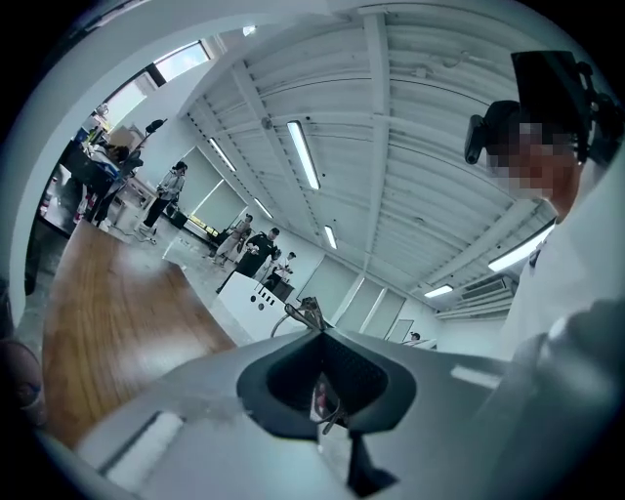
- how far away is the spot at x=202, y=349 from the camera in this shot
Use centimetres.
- Approx. 35.6 cm
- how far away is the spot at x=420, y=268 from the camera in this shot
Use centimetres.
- Approx. 312.7 cm
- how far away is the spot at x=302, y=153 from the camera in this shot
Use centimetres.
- Approx. 188.0 cm
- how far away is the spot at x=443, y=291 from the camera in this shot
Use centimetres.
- Approx. 255.7 cm
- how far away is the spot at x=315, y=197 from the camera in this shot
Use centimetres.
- Approx. 337.2 cm
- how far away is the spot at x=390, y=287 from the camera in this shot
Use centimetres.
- Approx. 429.5 cm
